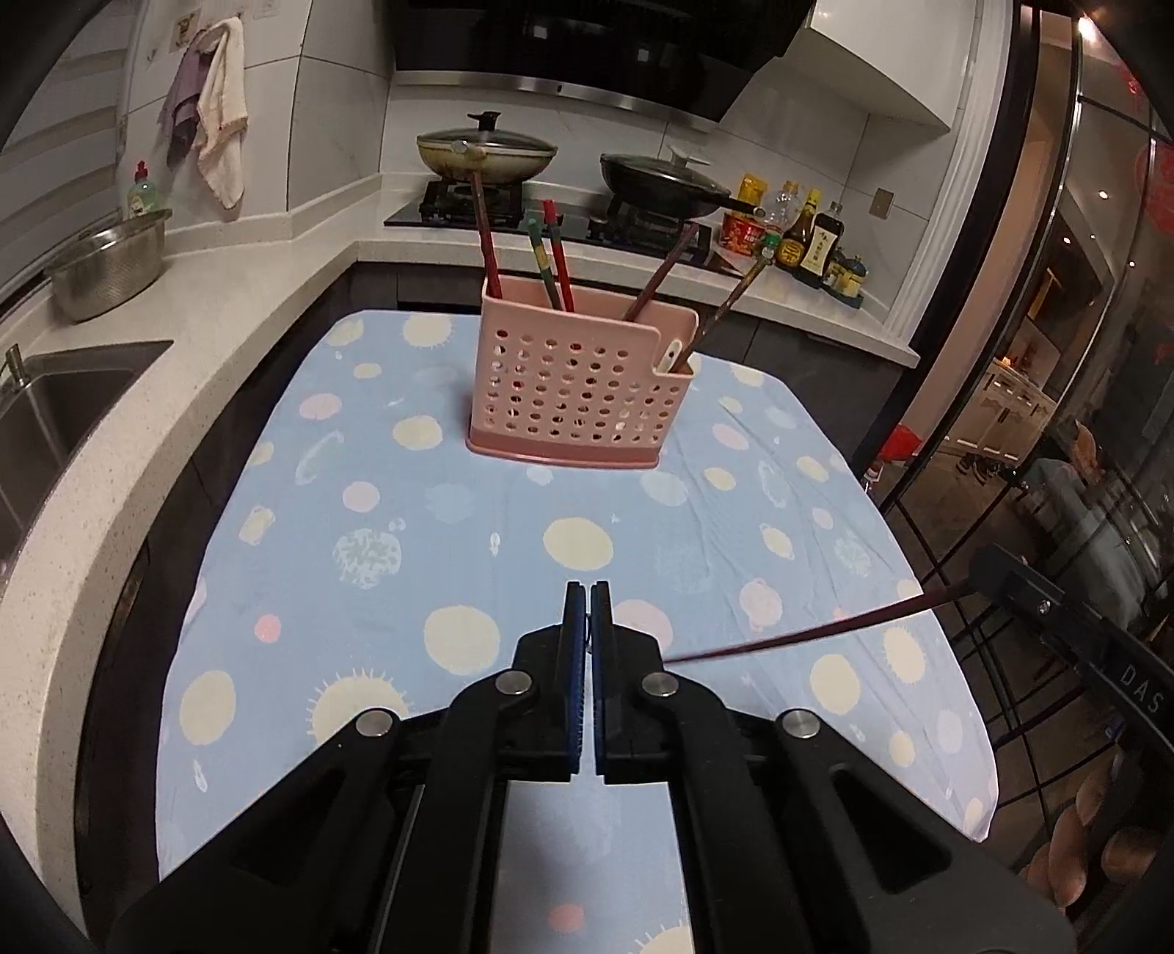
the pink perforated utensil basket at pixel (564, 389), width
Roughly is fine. The pink perforated utensil basket at pixel (564, 389): about 178 millimetres.
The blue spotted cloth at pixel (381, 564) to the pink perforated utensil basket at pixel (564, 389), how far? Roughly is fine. Around 197 millimetres, point to point.
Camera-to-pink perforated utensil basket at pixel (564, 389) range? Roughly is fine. It's roughly 363 millimetres from the lens.
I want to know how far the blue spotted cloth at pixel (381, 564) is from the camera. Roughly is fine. Depth: 287 millimetres.
